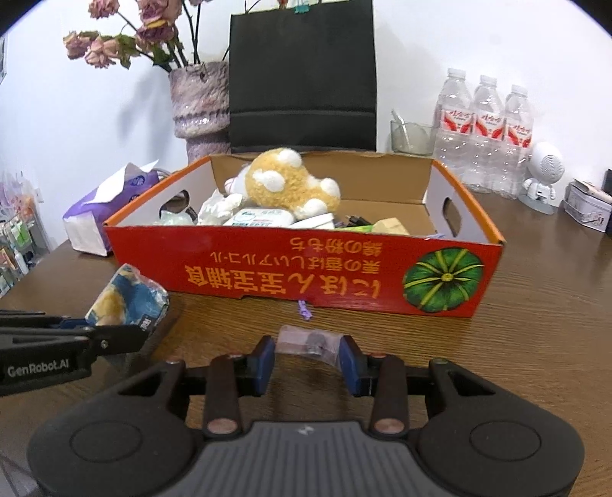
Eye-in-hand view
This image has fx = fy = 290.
**Question:** The red cardboard box at x=438, y=270 and the small purple scrap at x=305, y=313: distance? Tell me briefly.
**Answer:** They're about 4.0 in apart.

**Question:** Say the depth of the small purple scrap. Tell me briefly.
**Answer:** 8.4 in, roughly.

**Question:** Estimate how far from the lens the plush toy is. Tell me briefly.
**Answer:** The camera is 9.9 in from the plush toy.

**Question:** How far off is the red cardboard box from whoever took this picture? Tell me briefly.
**Answer:** That's 7.0 in.

